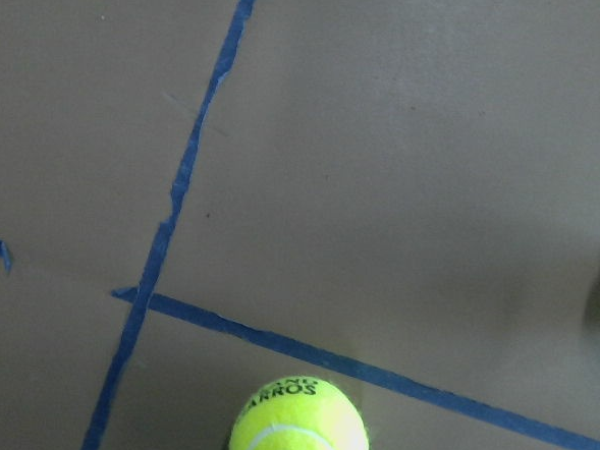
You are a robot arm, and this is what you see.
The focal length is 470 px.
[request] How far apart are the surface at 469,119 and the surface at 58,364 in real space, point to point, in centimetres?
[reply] It comes to 28 cm.
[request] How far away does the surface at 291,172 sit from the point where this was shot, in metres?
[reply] Maybe 0.28 m.
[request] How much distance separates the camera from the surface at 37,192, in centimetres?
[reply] I'd estimate 29 cm.
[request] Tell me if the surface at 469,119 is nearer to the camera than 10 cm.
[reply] no
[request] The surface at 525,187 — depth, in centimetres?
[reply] The depth is 27 cm.
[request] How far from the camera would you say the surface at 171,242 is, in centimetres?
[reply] Looks like 28 cm.
